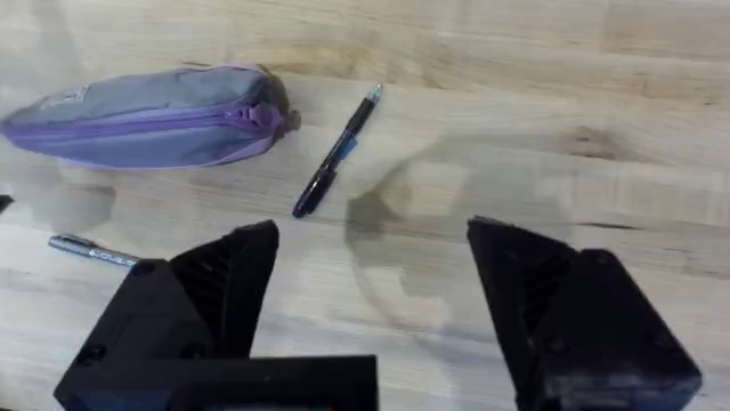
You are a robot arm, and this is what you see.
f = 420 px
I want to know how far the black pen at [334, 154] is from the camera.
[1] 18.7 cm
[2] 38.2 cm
2
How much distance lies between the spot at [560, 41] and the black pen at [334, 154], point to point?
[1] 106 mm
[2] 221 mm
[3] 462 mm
2
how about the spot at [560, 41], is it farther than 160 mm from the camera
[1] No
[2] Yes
2
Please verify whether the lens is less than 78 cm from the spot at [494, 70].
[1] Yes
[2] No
1
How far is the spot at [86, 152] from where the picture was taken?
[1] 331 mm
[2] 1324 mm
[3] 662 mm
1
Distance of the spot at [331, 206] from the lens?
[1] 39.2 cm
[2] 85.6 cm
1
